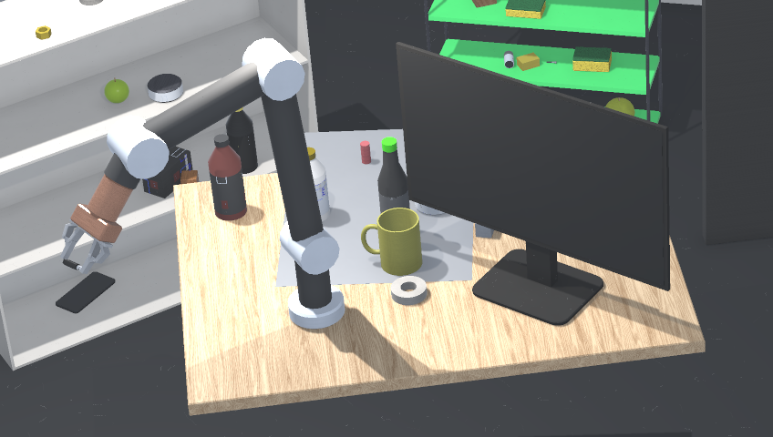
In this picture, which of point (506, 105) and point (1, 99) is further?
point (1, 99)

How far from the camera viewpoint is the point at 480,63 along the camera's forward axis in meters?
7.061

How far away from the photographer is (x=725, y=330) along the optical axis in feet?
20.843

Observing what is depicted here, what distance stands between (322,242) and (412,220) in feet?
0.952

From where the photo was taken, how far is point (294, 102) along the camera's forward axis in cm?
474.9

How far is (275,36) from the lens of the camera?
21.401ft

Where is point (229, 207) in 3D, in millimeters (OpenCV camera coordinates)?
(-324, -23, 5323)

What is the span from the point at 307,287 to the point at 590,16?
6.917 feet

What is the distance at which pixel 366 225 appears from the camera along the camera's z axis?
5.141m

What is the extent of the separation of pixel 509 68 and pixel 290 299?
2.118 meters

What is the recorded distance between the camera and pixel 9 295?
6641mm

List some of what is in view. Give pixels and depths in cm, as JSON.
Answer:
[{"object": "mug", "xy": [396, 241], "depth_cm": 509.8}]

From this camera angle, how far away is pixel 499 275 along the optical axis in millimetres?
5108

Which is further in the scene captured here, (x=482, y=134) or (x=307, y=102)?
(x=307, y=102)

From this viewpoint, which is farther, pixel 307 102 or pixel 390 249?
pixel 307 102

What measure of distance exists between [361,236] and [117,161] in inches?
26.49

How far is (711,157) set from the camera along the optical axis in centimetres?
647.8

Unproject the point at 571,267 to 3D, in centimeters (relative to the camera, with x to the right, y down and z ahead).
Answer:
(36.5, 9.6, 511.3)
